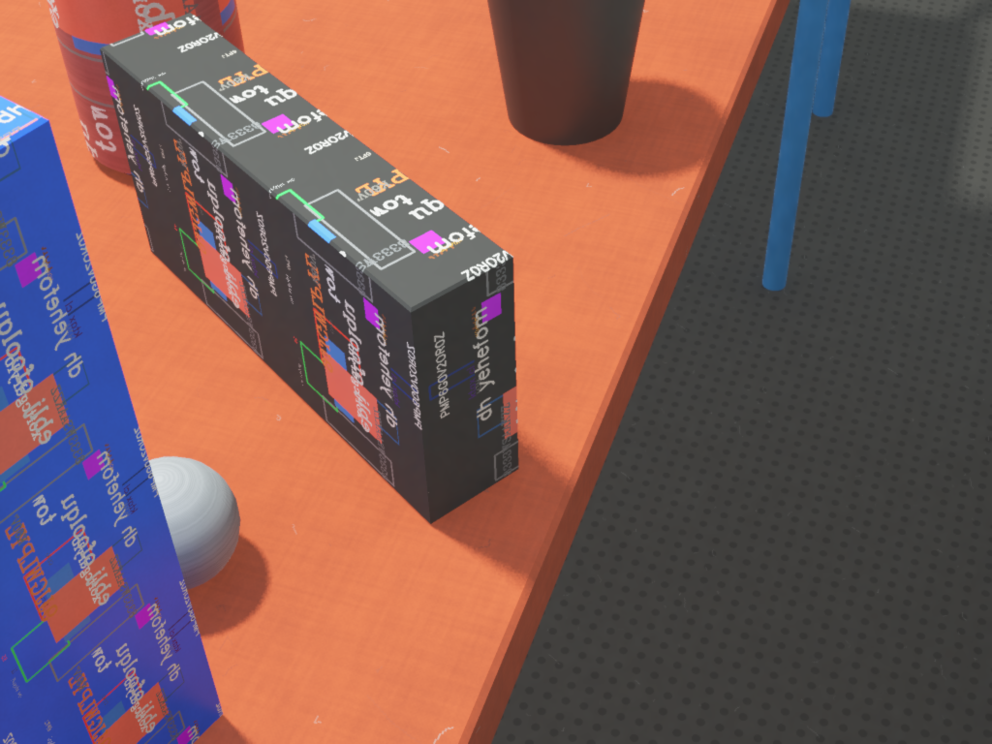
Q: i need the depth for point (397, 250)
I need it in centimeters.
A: around 39.7 cm
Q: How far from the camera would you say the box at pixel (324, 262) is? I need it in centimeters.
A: around 41.1 cm
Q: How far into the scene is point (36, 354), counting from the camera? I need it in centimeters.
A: around 27.9 cm
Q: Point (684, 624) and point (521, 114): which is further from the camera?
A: point (684, 624)
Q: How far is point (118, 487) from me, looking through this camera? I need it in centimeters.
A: around 31.7 cm
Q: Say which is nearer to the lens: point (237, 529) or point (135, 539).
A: point (135, 539)
